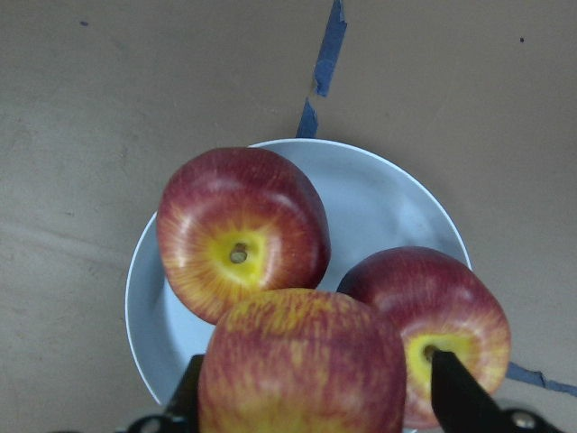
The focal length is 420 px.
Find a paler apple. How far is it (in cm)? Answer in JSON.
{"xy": [301, 360], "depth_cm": 11.7}
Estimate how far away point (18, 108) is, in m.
0.225
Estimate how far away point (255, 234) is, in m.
0.159
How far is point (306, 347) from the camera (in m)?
0.119
